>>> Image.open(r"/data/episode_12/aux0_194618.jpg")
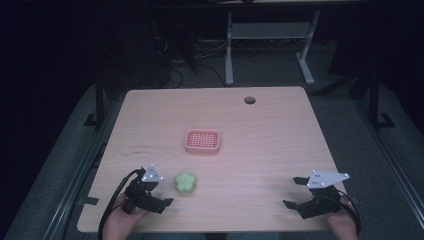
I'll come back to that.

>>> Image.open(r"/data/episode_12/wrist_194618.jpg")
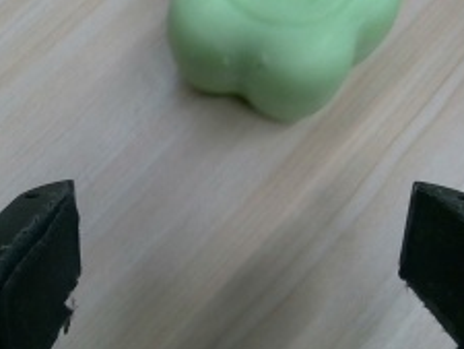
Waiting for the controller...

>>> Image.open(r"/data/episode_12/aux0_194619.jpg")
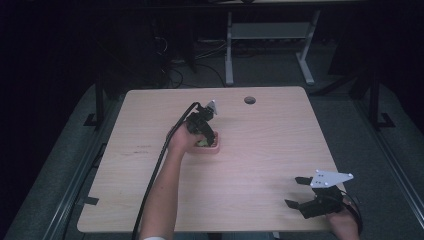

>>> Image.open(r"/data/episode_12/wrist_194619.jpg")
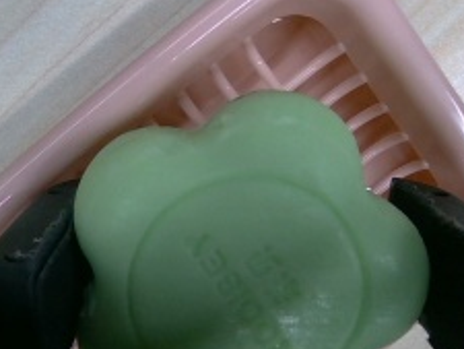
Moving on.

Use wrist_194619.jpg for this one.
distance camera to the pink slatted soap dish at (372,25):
0.099 m.
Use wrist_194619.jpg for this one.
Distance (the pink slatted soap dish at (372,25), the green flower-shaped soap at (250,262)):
0.061 m.
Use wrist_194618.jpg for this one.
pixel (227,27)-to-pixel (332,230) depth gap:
0.023 m.
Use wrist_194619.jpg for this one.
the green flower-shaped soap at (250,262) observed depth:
0.070 m.
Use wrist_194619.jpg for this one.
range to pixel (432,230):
0.086 m.
